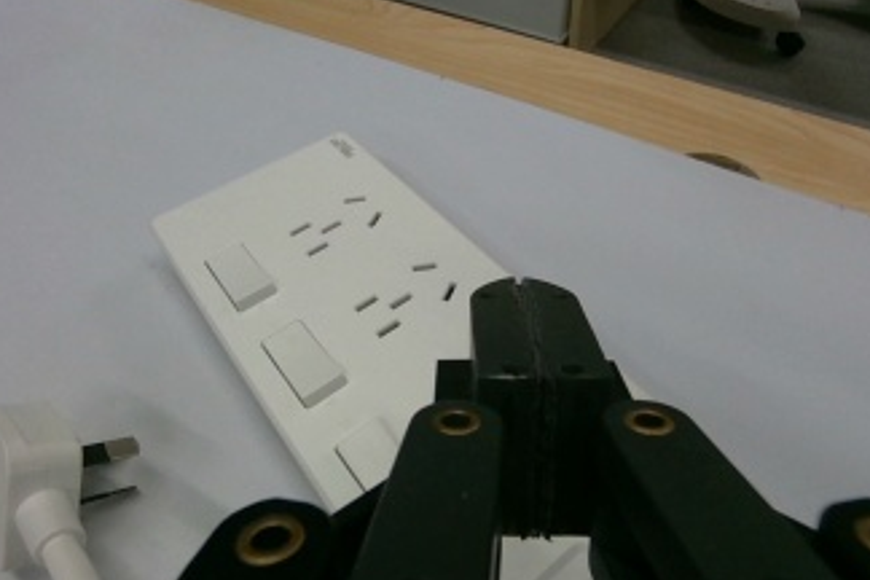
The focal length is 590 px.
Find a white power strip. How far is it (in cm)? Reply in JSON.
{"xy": [328, 272], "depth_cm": 19.4}
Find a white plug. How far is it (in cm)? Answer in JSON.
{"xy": [28, 460], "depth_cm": 14.1}
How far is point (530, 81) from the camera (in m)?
0.35
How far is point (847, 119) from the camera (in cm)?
131.3
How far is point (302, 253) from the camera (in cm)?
20.0
